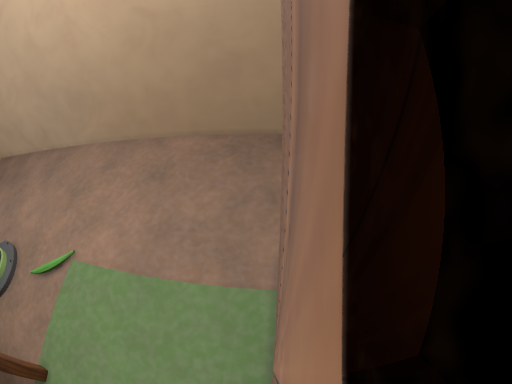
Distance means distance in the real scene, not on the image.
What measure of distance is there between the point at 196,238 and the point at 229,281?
319 millimetres

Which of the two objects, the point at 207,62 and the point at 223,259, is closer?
the point at 223,259

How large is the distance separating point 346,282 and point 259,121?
1737 mm

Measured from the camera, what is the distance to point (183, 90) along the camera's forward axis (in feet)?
5.404

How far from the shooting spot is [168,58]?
145.1 centimetres

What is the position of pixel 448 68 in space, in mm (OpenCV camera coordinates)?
(73, -47, 62)

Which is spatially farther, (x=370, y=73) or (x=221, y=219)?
(x=221, y=219)

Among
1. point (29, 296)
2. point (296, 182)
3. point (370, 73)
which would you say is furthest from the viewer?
point (29, 296)

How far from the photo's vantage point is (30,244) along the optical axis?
1.256 metres

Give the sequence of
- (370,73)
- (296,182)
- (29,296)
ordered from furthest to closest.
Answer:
(29,296) > (370,73) > (296,182)

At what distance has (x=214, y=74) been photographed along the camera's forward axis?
154.4 cm

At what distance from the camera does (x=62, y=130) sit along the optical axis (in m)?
1.947

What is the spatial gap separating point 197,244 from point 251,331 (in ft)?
1.796

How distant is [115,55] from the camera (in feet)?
4.613

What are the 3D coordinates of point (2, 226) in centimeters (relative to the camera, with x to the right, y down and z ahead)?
(-245.3, 33.4, 138.0)

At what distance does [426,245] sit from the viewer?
0.275ft

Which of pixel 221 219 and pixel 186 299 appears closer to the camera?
pixel 186 299

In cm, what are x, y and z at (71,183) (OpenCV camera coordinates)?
(-161.9, -7.5, 168.2)

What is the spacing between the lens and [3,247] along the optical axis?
3.847 feet

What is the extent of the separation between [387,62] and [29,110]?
10.411 feet

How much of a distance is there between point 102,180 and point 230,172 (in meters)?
1.065

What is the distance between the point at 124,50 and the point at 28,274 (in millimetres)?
1775

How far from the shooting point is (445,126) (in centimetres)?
7.0
